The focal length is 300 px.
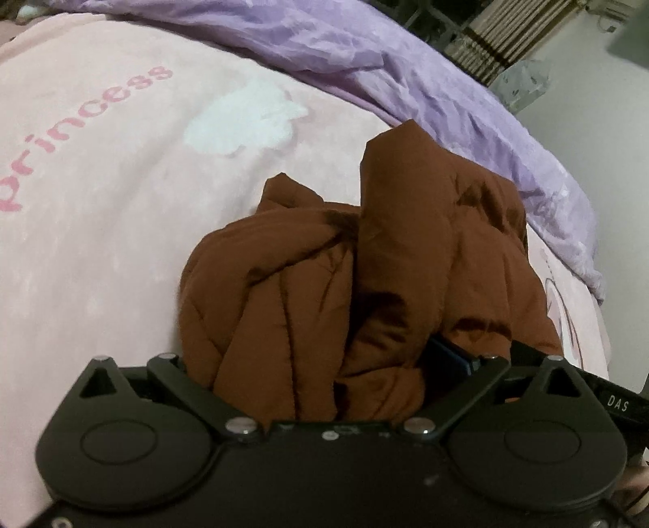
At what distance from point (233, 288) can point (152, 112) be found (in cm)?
16.3

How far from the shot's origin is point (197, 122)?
7.25 inches

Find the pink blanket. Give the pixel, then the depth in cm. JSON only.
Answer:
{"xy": [101, 243], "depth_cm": 11.5}

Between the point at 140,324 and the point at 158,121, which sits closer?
the point at 140,324

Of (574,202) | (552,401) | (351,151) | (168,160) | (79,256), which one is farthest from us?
(574,202)

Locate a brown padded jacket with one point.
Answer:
(405, 227)

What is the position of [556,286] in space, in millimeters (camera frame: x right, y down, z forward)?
(392, 37, 430)

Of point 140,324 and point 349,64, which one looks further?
point 349,64

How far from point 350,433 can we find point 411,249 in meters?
0.068

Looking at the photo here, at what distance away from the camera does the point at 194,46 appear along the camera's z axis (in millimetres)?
231

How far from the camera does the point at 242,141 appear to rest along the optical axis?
0.197 m

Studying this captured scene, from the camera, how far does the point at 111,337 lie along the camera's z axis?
0.101 metres

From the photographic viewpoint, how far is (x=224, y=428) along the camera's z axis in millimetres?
57

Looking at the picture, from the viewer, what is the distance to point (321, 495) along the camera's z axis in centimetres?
4.0

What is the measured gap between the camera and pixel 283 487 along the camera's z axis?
0.042 m

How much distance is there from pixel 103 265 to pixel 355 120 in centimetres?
28.0

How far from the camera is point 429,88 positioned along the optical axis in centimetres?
36.7

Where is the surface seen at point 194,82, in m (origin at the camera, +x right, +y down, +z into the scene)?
(-0.119, -0.155, 0.203)

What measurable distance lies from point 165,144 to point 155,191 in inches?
1.63
